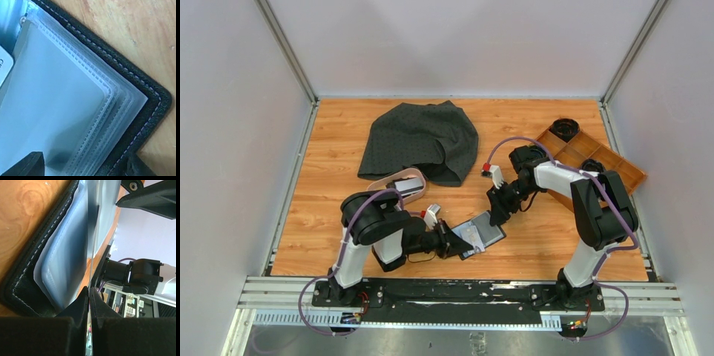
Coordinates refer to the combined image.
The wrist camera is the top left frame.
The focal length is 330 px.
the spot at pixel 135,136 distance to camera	139 mm
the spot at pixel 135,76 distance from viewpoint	135 mm
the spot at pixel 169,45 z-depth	128 mm
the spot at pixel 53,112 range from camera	149 mm
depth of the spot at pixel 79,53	138 mm
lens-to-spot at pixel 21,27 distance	153 mm
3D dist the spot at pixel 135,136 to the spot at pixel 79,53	42 mm
